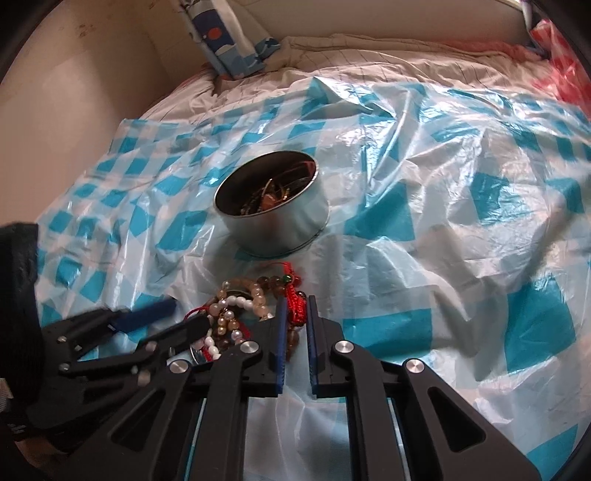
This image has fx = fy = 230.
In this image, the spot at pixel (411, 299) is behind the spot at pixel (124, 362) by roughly 4.3 cm.
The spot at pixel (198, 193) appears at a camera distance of 27.5 cm.
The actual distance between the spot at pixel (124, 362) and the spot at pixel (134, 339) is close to 11.1 cm.
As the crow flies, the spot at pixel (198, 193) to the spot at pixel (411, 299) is 27.0 cm.
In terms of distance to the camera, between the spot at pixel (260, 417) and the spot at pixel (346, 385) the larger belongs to the spot at pixel (260, 417).
